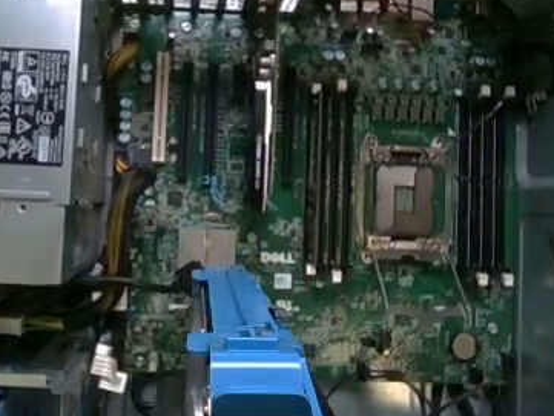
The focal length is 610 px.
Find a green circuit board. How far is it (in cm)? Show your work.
Position in the image: (366, 85)
Endpoints: (312, 19), (322, 377)
Span in the image = sqrt((322 - 312)^2 + (377 - 19)^2) = 358 px
Real span ≈ 28.6 cm
Distance = focal length * real span / span in the image = 610 * 28.6 / 358 = 48.7 cm
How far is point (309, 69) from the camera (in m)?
0.49
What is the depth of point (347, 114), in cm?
48.2
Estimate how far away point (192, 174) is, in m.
0.48
